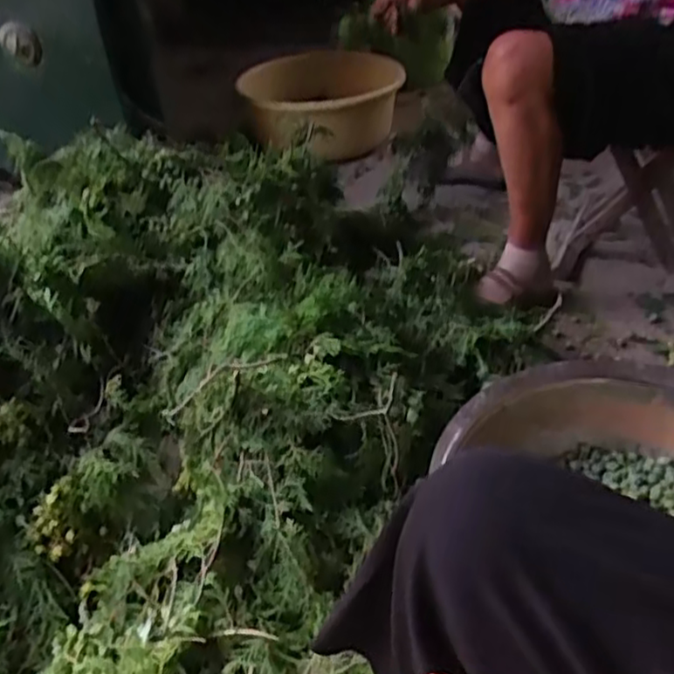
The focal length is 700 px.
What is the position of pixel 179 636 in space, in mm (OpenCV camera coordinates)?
(-149, 282, 657)

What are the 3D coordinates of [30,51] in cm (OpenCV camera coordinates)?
(-59.5, -55.4, 135.1)

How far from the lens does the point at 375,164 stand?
171.9 cm

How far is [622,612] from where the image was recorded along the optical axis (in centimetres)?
34.4

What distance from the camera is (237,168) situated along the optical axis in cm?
121.1

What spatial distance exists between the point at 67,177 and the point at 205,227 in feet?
0.900

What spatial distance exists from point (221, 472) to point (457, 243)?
0.775 metres

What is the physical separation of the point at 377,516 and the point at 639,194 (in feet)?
2.856

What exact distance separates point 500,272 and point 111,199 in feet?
2.174

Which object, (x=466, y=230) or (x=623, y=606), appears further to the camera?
(x=466, y=230)

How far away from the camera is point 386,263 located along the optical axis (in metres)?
1.123

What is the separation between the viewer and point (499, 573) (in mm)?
363

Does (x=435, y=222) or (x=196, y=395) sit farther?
(x=435, y=222)

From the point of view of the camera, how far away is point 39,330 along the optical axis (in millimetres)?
975

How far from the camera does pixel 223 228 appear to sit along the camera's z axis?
3.514ft

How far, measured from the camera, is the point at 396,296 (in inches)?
42.02

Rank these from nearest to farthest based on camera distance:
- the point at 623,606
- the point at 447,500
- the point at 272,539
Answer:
the point at 623,606 < the point at 447,500 < the point at 272,539

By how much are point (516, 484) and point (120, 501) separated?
597mm

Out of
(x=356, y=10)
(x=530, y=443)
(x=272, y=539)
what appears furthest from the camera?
(x=356, y=10)

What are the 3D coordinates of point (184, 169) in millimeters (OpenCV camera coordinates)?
(-247, -271, 1131)

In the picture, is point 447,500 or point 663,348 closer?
point 447,500

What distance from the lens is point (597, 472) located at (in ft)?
2.928

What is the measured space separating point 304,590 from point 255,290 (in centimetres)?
45.5
